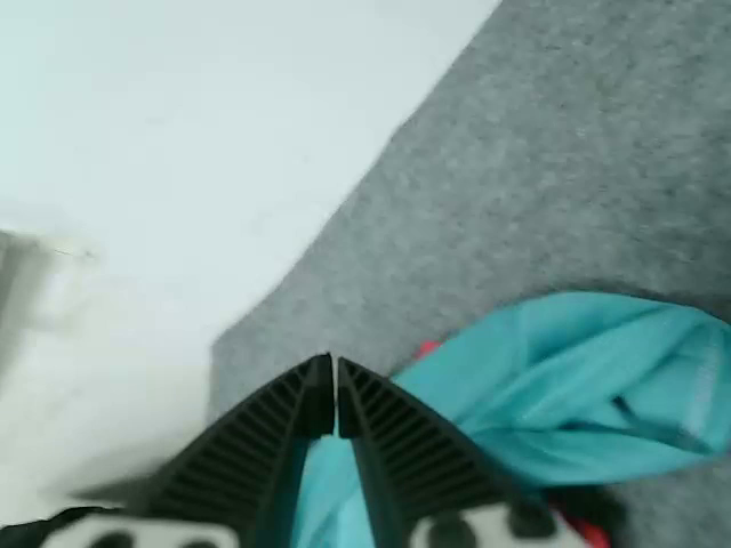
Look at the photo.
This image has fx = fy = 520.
the surface at (593,87) range from camera (m) ... 0.267
viewer distance to the surface at (251,464) (m) ... 0.093
true distance the surface at (704,179) to the surface at (531,234) (m) ... 0.079
camera proximity the surface at (704,179) vs the surface at (483,275) ... surface at (704,179)
the surface at (282,445) distance from lens (m) ... 0.097
